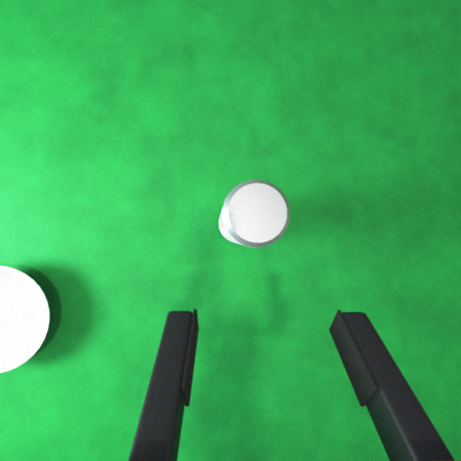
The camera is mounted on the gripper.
Give the lateral move that would center the gripper on point (291, 418).
Close to 6.2 cm to the right.
Give the lateral move that would center the gripper on the bowl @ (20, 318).
Close to 27.8 cm to the left.
Give the lateral move that would center the gripper on point (451, 392).
Close to 29.7 cm to the right.
Tell me how far into the scene the can sits, measured from the camera.
Roughly 16.7 cm from the viewpoint.
How far ahead, along the approach direction, is the bowl from the gripper fingers?
Close to 9.4 cm.
What distance is point (244, 104) from the robot's fingertips?
Looks like 28.8 cm.
Point (291, 418) — how far ahead of the fingertips along the approach axis?
Still 3.5 cm.
